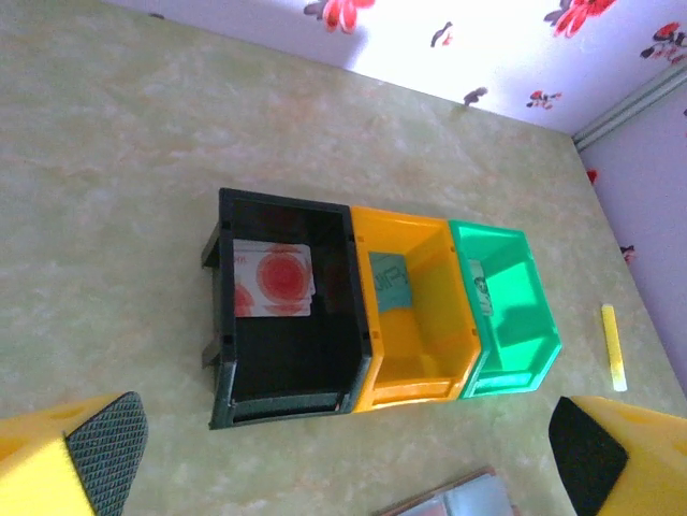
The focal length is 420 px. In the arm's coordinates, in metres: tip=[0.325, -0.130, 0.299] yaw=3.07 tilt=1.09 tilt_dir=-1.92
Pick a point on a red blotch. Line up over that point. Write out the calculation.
Red blotch: at (271, 280)
Spot straight below the gripper: (173, 459)
Gap right in the image ~ 0.055 m
Gap up in the image ~ 0.156 m
Image right, in the arm's axes = (cos(yaw), sin(yaw)) = (cos(3.07), sin(3.07)) = (-0.997, 0.072)
Image up, in the arm's axes = (-sin(yaw), cos(yaw)) = (-0.072, -0.997)
Move = gap right * image right + gap up * image up = 0.055 * (-0.997, 0.072) + 0.156 * (-0.072, -0.997) = (-0.066, -0.152) m
New position = tip + move = (0.325, -0.130) + (-0.066, -0.152) = (0.259, -0.282) m
Distance to move = sqrt((-0.066)**2 + (-0.152)**2) = 0.166 m
Lined up to begin with (within 0.02 m)? 0.166 >= 0.02, so no
